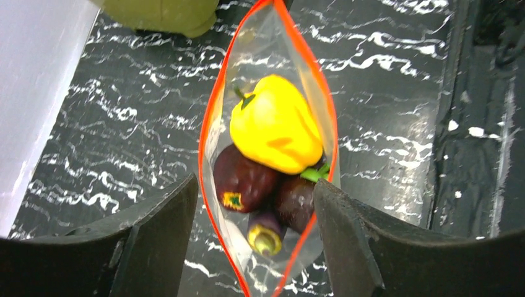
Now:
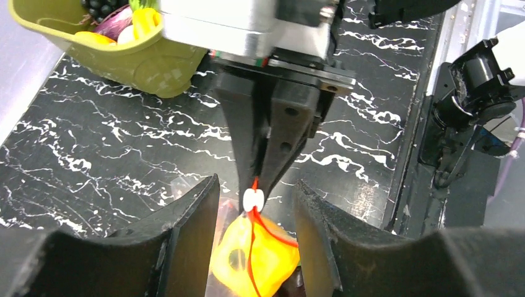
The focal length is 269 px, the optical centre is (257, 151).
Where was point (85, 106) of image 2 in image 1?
[122, 61]
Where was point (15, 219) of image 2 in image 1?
[82, 169]
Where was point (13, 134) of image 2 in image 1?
[67, 99]
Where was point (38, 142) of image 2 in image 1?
[88, 101]
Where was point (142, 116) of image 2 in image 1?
[175, 58]
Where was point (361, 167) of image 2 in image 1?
[406, 62]
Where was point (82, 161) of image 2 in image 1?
[128, 110]
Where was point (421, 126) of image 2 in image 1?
[474, 6]
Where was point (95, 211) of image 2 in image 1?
[147, 151]
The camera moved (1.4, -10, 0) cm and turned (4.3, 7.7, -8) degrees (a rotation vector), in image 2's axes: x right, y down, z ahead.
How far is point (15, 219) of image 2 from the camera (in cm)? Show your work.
Match in image 1: (82, 169)
Lens distortion: small
Without the rotation = (82, 169) rotated by (-4.3, -7.7, 8) degrees = (22, 162)
Shift in y = 162 - 219 = -57 px
Pixels from centre = 162 - 151 = 11 px
Depth = (focal length * move down - pixels from centre * move ahead) / shift = (269 * (-10) - 11 * 0) / (-57) = (-2690 - 0) / (-57) = -2690 / (-57) = 47.2 cm
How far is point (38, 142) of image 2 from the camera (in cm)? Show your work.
Match in image 1: (88, 101)
Lens distortion: small
Without the rotation = (88, 101) rotated by (-4.3, -7.7, 8) degrees = (44, 90)
Shift in y = 90 - 142 = -52 px
Pixels from centre = 90 - 151 = -61 px
Depth = (focal length * move down - pixels from centre * move ahead) / shift = (269 * (-10) - (-61) * 0) / (-52) = (-2690 - 0) / (-52) = -2690 / (-52) = 51.7 cm
